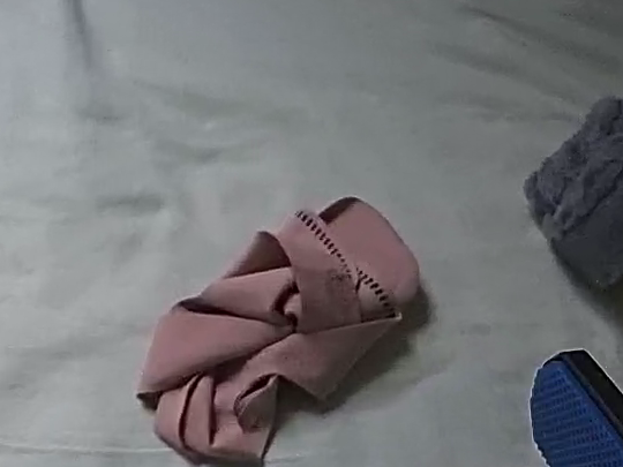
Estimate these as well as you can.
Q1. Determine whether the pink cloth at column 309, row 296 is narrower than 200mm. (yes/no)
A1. yes

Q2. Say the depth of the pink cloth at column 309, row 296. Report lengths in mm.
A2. 272mm

